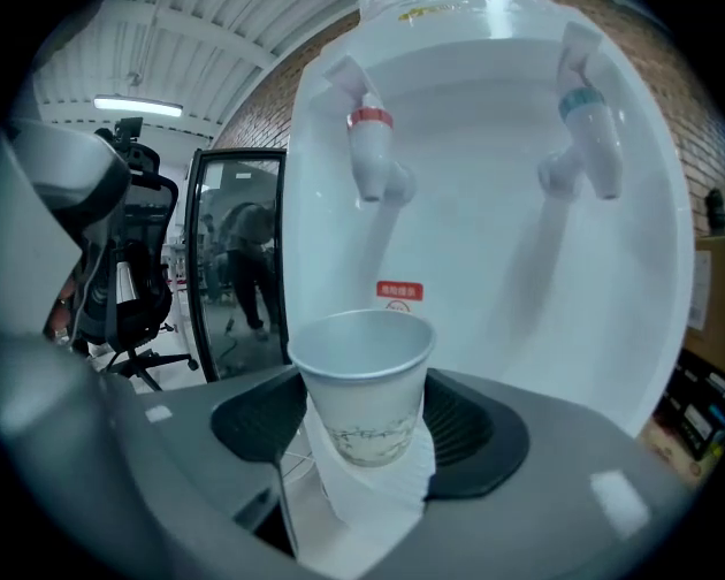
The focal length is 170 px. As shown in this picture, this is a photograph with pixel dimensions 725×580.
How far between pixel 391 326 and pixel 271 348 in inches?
26.52

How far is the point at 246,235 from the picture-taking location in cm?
53.4

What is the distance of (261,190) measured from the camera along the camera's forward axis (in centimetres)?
52.3

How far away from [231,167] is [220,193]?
0.11 metres

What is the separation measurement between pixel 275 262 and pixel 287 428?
1.951 feet

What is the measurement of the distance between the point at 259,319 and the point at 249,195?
0.45m

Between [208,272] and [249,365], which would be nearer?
[208,272]

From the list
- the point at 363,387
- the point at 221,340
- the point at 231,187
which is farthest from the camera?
the point at 221,340

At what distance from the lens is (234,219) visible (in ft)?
1.67

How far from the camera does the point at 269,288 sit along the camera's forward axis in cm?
58.7

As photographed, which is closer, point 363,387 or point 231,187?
point 363,387

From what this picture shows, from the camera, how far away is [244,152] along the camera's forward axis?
0.46m

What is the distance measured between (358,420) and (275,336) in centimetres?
65.6

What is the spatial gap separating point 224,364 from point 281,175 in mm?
752

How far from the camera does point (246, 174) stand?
1.612 ft

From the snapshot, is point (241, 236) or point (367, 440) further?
point (241, 236)

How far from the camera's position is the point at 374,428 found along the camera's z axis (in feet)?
0.22

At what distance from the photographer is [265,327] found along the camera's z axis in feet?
1.97

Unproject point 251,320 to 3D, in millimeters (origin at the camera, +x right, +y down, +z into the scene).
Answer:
(-412, 115, 581)

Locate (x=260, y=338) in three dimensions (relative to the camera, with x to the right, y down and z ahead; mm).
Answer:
(-389, 188, 602)

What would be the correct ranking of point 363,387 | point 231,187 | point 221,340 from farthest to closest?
point 221,340
point 231,187
point 363,387

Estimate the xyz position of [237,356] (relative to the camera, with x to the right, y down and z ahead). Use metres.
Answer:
(-0.488, 0.261, 0.577)

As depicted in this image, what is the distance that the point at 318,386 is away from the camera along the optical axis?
6.5 centimetres
